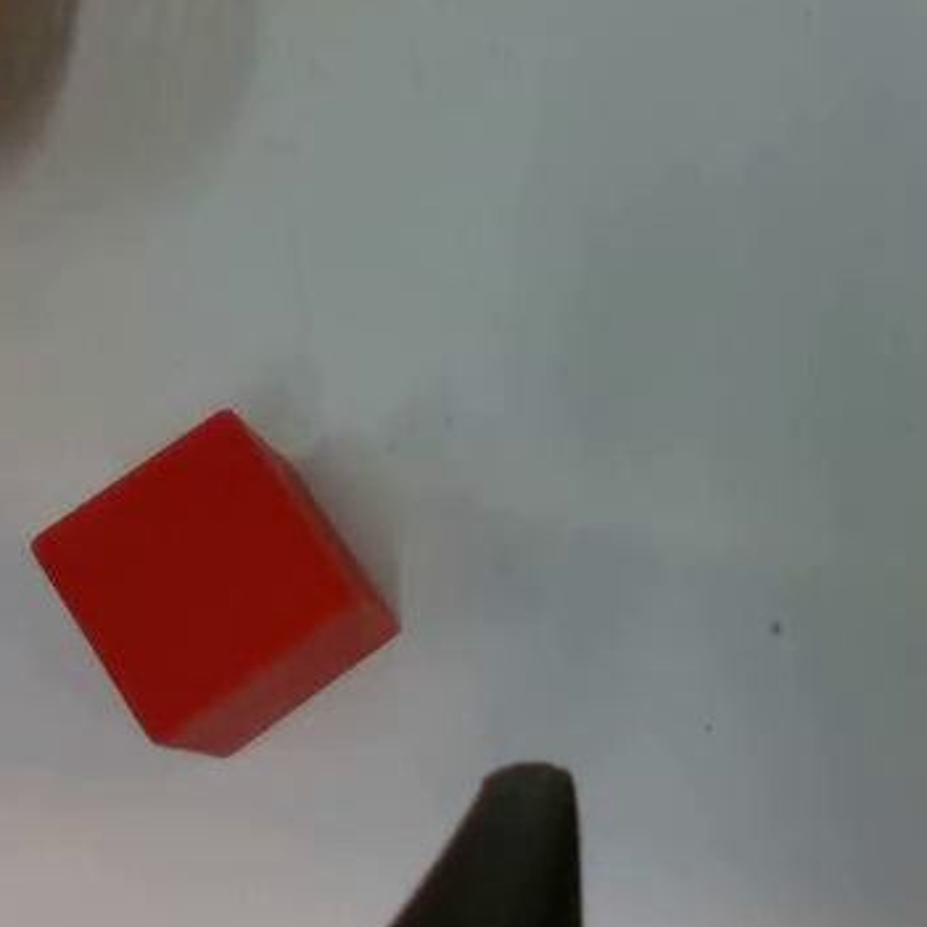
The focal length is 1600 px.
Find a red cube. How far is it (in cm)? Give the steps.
Location: (212, 582)
Endpoints: (151, 458), (312, 693)
Size in pixels = √((312 − 151)² + (693 − 458)²) = 285 px
Real size ≈ 6.1 cm
Distance from the camera = focal length × real size ÷ size in pixels = 1600 × 6.1 ÷ 285 = 34.2 cm
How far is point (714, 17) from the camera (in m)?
0.406
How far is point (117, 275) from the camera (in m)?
0.392
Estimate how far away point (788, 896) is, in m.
0.349
